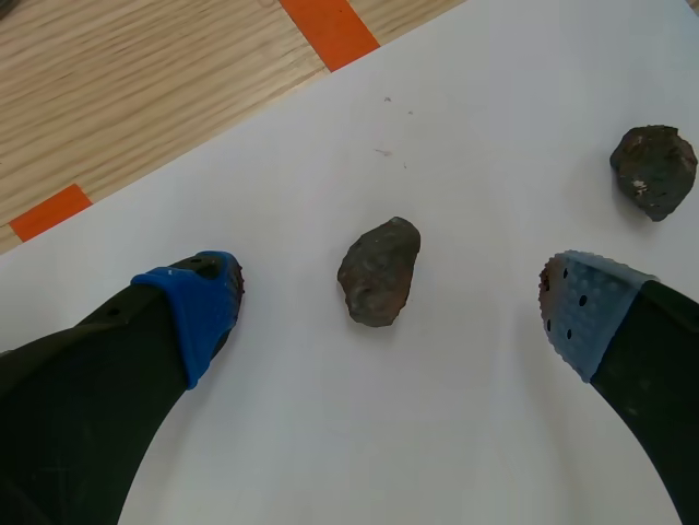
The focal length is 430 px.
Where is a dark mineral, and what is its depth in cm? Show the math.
Pixel: (377, 273)
Edge pixels: (363, 323), (388, 221)
Size in the image = sqrt((388 - 363)^2 + (323 - 221)^2) = 105 px
True size: about 2.8 cm
Depth = focal length * true size / size in the image = 430 * 2.8 / 105 = 11.5 cm
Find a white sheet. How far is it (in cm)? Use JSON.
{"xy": [471, 141], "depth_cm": 13.8}
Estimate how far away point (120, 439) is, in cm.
7.6
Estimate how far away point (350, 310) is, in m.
0.114
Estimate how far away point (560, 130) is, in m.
0.144
